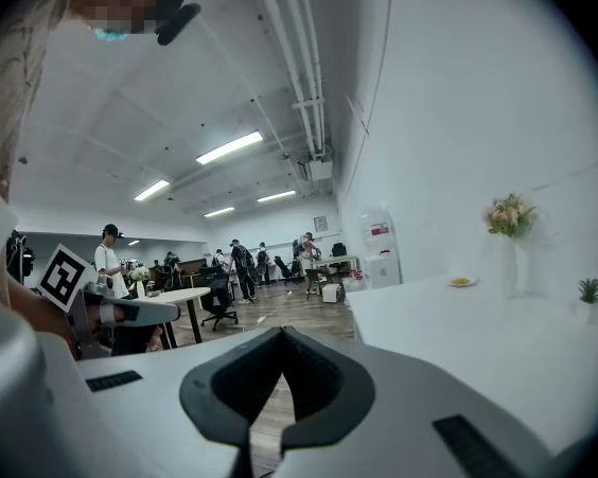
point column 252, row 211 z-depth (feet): 17.5
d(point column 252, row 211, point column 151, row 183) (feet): 10.7
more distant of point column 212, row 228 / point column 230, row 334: point column 212, row 228
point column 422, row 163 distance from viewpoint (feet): 2.7
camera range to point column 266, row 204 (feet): 17.5
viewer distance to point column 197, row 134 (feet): 8.3
